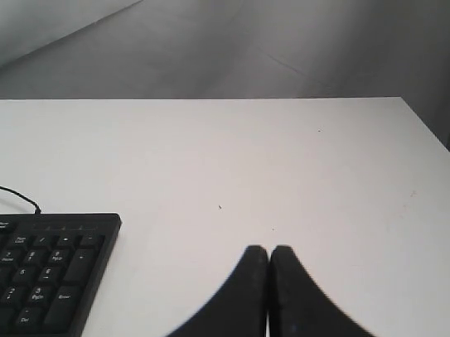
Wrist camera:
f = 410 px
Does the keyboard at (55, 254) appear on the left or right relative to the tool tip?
left
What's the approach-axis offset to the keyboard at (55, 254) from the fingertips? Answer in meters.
~0.196 m
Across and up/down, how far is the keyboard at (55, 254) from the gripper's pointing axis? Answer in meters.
left: 0.171 m; down: 0.100 m
